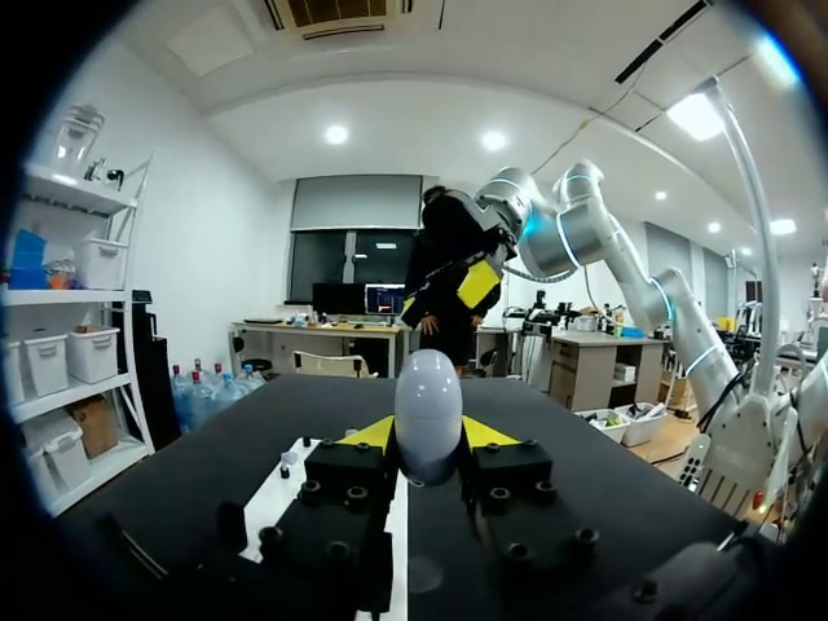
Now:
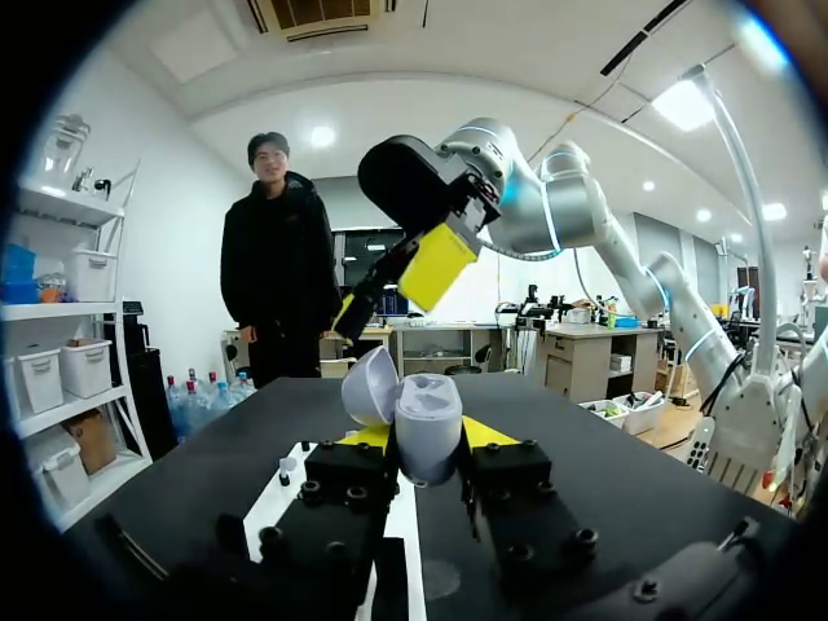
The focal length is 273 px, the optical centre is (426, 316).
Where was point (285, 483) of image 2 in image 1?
[285, 475]
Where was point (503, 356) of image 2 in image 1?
[509, 360]
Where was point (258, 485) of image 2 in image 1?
[259, 477]
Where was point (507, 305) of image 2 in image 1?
[515, 310]
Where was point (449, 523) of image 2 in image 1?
[438, 522]
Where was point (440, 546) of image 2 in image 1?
[429, 542]
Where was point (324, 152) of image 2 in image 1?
[338, 149]
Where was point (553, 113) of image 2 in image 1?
[567, 119]
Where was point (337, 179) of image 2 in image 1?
[350, 177]
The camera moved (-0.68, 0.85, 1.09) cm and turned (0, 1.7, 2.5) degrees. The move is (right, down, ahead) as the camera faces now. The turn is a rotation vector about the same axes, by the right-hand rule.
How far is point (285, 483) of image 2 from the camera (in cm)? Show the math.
In image 1: (285, 475)
Lens distortion: too large to triangulate
Depth by eye ≈ 22.0 cm
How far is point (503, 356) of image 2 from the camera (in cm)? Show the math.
In image 1: (509, 360)
Lens distortion: small
Corrected for the turn = (509, 360) rotated by (0, -1.7, -2.5) degrees = (502, 356)
Disparity in x = 502 - 503 = -1 px, too small to triangulate
Depth by eye ≈ 270.0 cm
